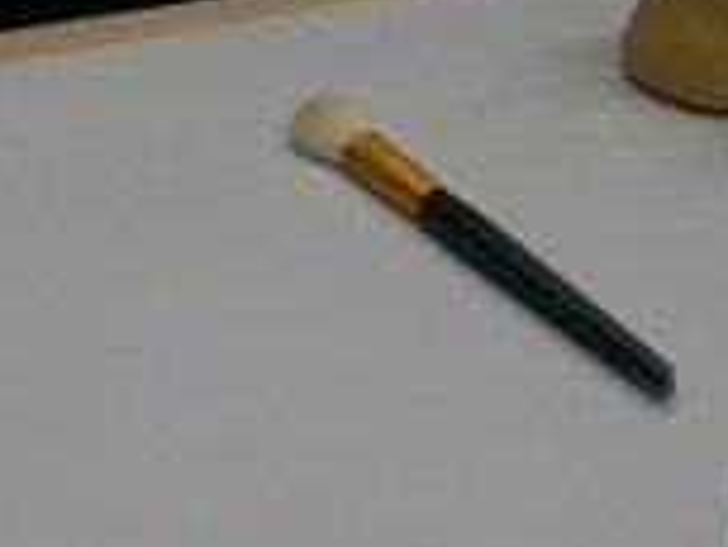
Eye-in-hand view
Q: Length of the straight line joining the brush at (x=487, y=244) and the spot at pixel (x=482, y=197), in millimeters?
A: Approximately 53 mm.
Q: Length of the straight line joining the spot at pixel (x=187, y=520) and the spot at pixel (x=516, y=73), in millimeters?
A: Approximately 304 mm.
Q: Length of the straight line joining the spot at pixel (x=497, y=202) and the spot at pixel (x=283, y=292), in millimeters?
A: Approximately 95 mm.
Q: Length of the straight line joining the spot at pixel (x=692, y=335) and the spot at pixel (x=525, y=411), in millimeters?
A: Approximately 64 mm.
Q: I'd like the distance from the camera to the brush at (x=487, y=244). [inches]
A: Maybe 12.6 in.
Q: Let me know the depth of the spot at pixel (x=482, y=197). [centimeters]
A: Maybe 36.9 cm.
